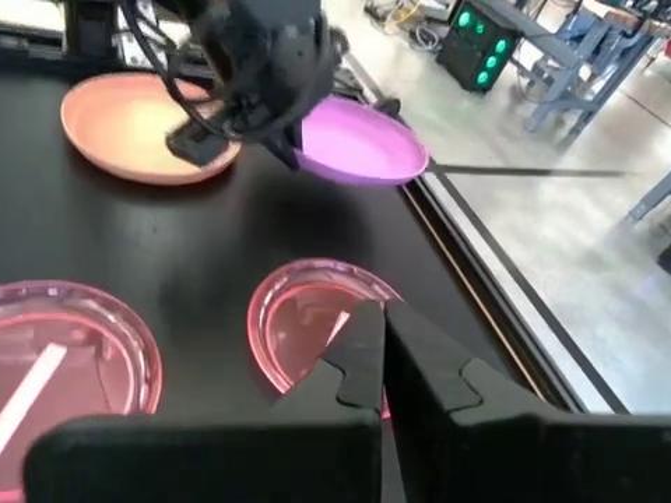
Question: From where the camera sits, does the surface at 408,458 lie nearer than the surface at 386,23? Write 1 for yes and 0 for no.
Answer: 1

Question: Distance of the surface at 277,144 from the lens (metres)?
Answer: About 0.42 metres

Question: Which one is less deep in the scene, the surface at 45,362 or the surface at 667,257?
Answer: The surface at 45,362

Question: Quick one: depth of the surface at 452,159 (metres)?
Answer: About 2.44 metres

